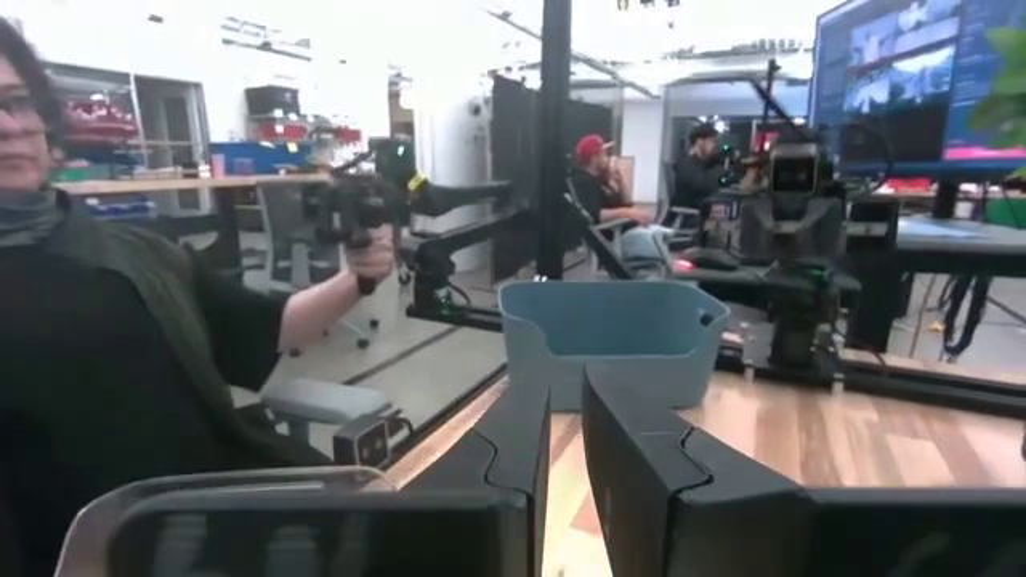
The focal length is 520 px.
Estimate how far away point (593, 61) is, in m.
4.771
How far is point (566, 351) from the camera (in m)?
0.760
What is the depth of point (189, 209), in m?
3.306
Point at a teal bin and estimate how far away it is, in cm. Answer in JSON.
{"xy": [635, 329], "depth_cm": 75.9}
